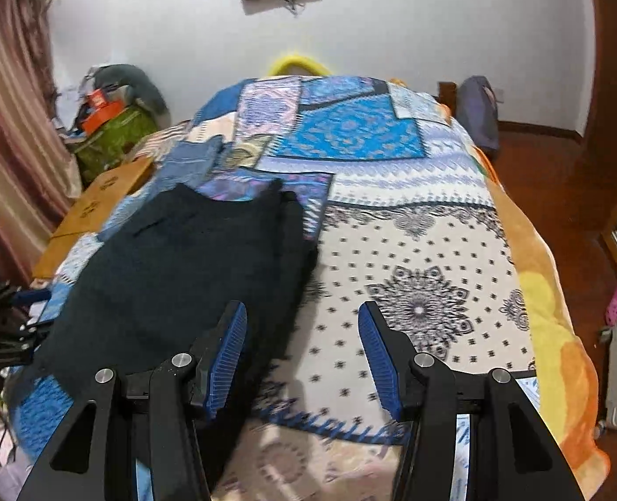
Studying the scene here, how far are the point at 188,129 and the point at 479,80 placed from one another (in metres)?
1.434

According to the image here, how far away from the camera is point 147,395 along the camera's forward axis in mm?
63

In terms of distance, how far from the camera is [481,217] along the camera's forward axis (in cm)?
27.8

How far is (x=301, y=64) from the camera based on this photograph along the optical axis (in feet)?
4.015

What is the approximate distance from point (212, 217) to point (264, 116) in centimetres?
46.8

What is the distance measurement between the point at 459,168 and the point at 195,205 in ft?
1.140

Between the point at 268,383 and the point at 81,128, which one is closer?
the point at 268,383

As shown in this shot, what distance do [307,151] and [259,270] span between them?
295mm

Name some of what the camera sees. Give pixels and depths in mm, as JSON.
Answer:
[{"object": "brown cardboard box", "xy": [97, 201], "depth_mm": 669}, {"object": "grey backpack", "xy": [480, 114], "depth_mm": 1062}]

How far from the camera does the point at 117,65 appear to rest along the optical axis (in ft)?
3.449

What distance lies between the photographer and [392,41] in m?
1.070

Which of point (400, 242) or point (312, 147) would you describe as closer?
point (400, 242)

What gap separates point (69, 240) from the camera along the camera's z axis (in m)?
0.571

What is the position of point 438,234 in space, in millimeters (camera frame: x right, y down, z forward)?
(146, -18, 280)

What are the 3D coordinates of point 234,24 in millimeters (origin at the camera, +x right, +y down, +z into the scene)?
(-393, -1218, 1043)

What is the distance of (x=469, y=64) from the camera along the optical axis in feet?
3.495

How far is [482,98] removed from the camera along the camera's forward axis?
1039 mm

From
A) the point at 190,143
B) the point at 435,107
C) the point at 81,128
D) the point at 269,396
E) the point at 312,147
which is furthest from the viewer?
the point at 81,128
